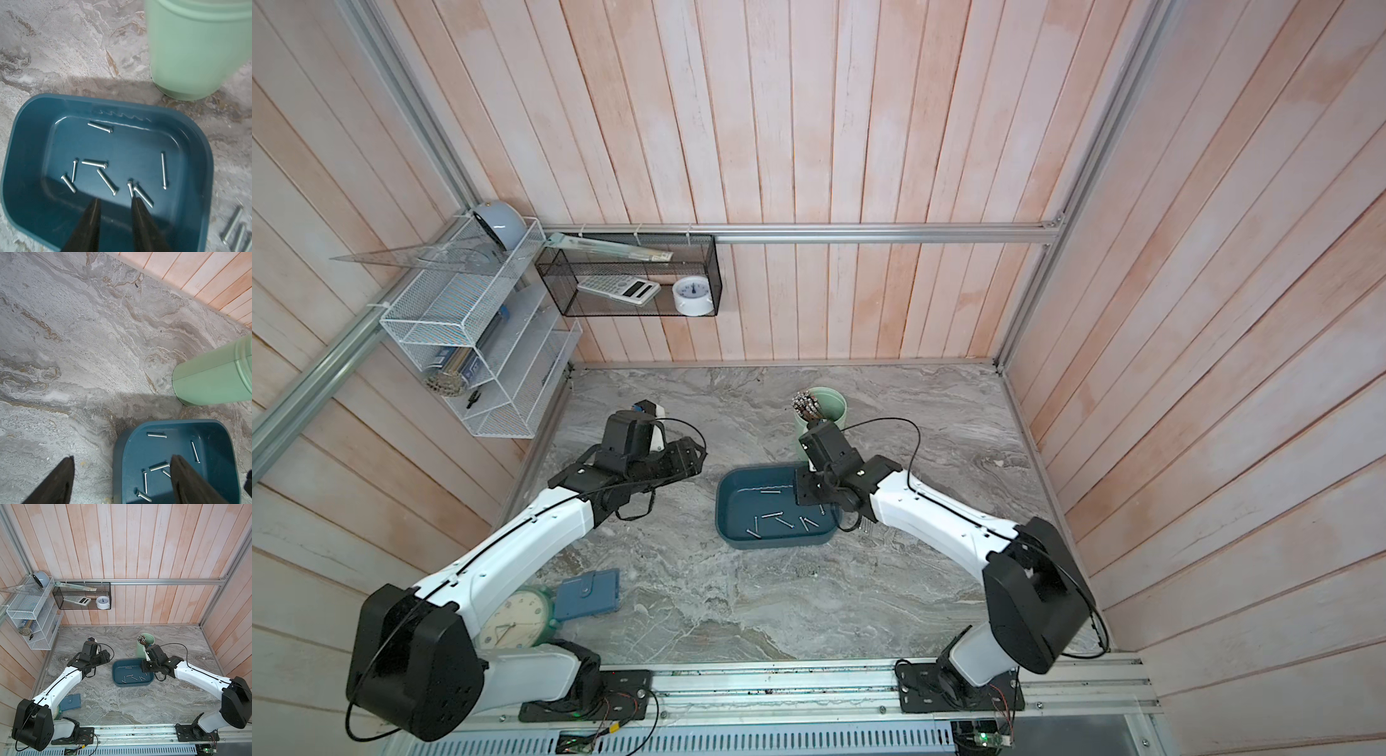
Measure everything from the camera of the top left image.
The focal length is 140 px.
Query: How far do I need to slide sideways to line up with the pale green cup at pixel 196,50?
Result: Maybe 5.7 centimeters to the right.
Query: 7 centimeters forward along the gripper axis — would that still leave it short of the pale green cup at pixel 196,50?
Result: No
